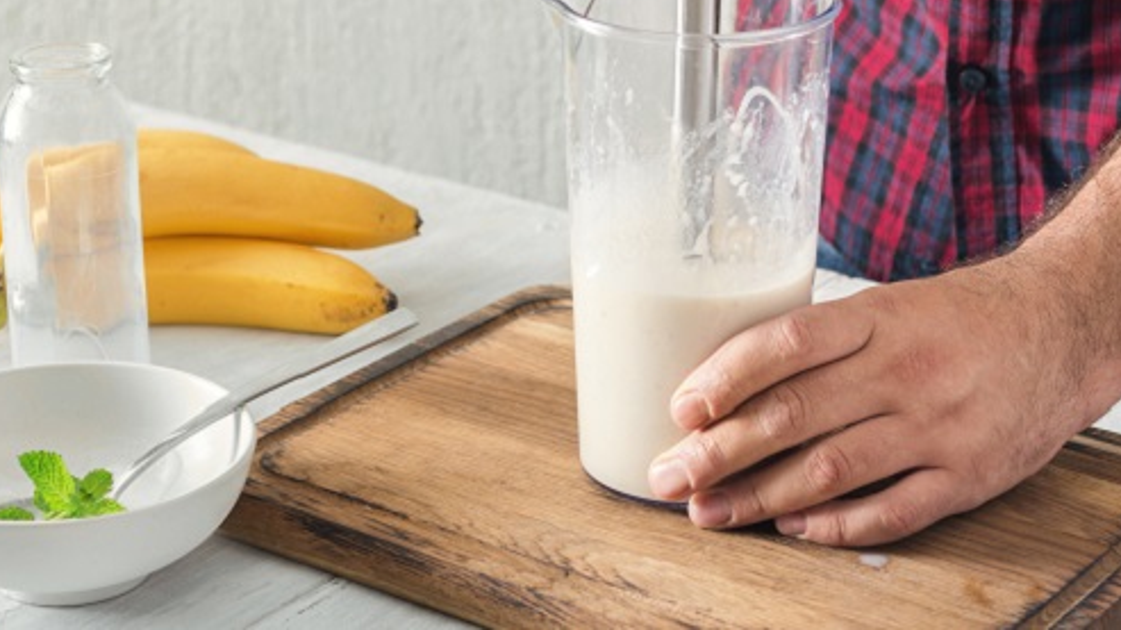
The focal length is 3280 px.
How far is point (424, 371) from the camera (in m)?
1.33
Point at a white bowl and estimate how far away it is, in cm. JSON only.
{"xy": [89, 435], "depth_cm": 123.1}
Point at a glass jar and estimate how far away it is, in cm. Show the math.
Location: (71, 210)
Endpoints: (60, 44), (80, 360)
Span in pixels = √((80 − 60)² + (360 − 44)²) = 317 px
True span ≈ 12.8 cm
Distance from the camera = focal length × true span ÷ span in pixels = 3280 × 12.8 ÷ 317 = 132.4 cm
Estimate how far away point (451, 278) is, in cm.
146.6
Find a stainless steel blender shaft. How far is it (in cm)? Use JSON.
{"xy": [696, 67], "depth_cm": 116.2}
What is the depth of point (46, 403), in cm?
123.2
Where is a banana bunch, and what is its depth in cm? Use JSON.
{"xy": [205, 239], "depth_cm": 142.6}
